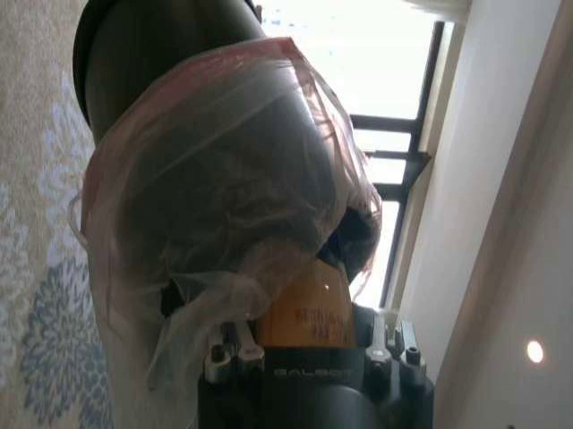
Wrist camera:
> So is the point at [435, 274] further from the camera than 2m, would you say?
yep
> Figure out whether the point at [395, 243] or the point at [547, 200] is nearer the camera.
the point at [547, 200]
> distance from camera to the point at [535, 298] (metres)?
roughly 2.03m
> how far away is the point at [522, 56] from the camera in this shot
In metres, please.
roughly 1.95m
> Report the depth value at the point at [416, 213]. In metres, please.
roughly 3.28m
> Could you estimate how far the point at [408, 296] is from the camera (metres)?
roughly 3.41m
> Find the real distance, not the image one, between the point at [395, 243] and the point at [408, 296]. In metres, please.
roughly 0.52m
